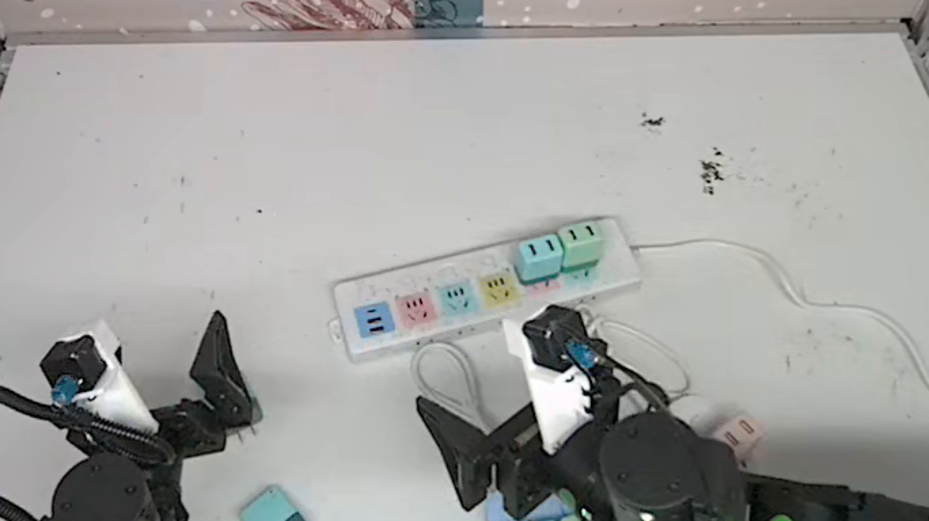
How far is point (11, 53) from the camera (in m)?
1.25
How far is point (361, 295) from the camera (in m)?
0.97
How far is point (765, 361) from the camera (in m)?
0.95
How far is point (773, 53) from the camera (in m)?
1.23
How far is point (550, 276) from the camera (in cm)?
96.9
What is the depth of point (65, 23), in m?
1.27
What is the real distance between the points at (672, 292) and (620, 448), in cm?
46.9
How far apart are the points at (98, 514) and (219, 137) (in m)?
0.59
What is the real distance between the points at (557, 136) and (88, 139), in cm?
54.4
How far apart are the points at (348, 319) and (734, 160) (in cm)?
47.5
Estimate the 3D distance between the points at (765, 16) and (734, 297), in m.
0.43
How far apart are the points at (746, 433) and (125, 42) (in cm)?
86.3
